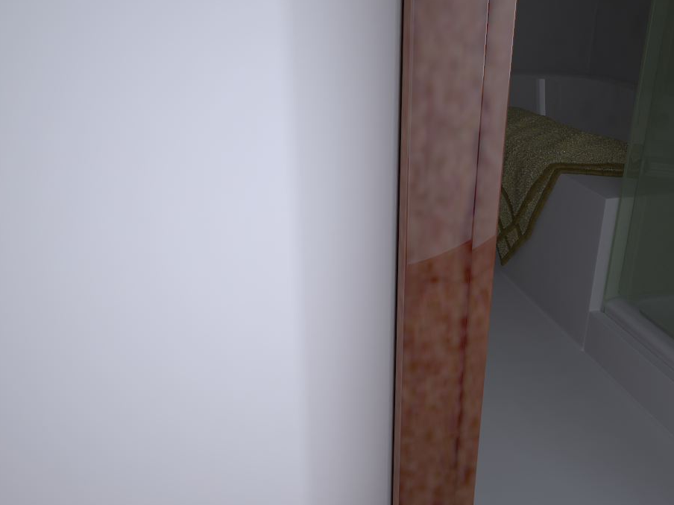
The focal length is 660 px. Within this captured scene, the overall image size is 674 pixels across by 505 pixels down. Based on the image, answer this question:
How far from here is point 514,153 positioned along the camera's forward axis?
2062 mm

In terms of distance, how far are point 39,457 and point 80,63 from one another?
34 centimetres

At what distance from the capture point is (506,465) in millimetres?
1436

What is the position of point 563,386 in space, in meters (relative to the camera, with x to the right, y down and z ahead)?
(0.58, 0.35, 1.69)

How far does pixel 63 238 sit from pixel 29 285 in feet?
0.16

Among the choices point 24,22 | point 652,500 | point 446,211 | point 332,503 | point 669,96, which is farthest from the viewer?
point 669,96

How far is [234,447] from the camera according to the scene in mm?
627

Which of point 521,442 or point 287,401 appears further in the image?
point 521,442

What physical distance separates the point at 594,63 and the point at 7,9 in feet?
11.2

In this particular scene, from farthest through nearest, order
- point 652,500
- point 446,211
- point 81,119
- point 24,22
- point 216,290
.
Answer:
point 652,500 → point 216,290 → point 446,211 → point 81,119 → point 24,22

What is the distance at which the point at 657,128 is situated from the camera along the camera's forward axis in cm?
153

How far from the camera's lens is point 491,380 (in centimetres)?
172

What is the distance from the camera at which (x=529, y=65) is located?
132 inches

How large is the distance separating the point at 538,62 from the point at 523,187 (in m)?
1.62

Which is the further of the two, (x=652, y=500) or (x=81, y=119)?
(x=652, y=500)

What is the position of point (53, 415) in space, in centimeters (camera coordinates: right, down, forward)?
(-24, 14, 57)

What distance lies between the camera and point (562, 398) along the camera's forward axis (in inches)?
64.8

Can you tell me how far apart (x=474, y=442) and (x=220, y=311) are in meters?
0.27

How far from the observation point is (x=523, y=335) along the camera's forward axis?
6.31ft

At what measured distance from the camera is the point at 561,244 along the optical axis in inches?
74.6

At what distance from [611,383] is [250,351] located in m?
1.39

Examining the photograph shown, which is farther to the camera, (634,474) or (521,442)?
(521,442)

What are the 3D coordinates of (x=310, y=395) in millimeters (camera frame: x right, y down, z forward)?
(-25, 135, 623)
